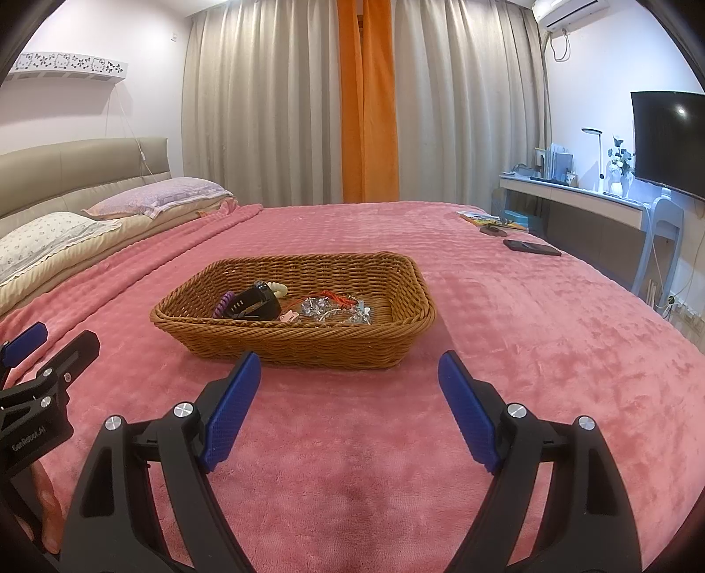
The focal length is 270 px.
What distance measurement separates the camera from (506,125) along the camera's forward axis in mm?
1647

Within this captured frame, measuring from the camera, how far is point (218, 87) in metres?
1.61

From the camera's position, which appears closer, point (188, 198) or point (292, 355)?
point (292, 355)

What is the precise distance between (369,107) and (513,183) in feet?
3.92

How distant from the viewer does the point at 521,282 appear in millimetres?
412

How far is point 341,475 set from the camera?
0.15m

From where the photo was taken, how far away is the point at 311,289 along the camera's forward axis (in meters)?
0.38

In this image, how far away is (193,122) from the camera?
1750 mm

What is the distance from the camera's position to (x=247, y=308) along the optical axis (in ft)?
0.98

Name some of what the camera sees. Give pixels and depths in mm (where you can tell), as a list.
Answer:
- purple coil band (222, 304)
- booklet (480, 218)
- black watch (253, 304)
- brown wicker basket (308, 343): 223 mm
- black phone (531, 247): 587 mm
- desk (573, 198): 1006 mm

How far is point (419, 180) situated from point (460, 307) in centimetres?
183.3

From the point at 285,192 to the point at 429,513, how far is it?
2.15 metres

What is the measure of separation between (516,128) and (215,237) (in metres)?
2.29

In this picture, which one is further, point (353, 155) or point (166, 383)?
point (353, 155)

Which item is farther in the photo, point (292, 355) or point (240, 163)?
point (240, 163)

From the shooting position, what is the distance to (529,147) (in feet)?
5.59

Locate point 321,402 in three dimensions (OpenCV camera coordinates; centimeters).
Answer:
(-2.6, 9.7, 21.1)

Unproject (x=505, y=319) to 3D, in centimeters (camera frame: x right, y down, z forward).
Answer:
(19.8, 4.3, 31.0)
